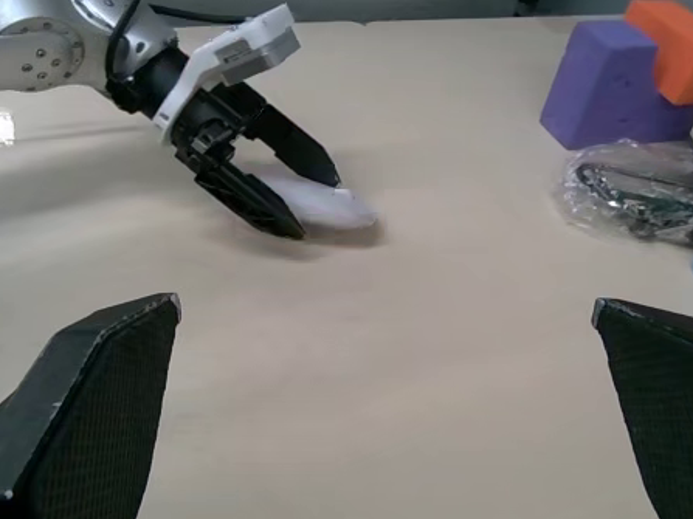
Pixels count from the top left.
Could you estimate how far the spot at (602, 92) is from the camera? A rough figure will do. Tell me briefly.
Depth: 494 mm.
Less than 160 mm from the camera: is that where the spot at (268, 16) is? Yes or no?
no
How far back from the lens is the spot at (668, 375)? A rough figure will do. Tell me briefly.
The camera is 82 mm from the spot at (668, 375).
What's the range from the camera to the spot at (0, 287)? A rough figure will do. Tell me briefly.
Maybe 339 mm.
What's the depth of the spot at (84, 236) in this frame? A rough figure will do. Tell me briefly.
376 mm from the camera.
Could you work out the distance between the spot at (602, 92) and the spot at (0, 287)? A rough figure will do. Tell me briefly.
Somewhere around 452 mm.
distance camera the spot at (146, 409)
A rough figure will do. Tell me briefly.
87 mm or so.
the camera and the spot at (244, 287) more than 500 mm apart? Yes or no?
no
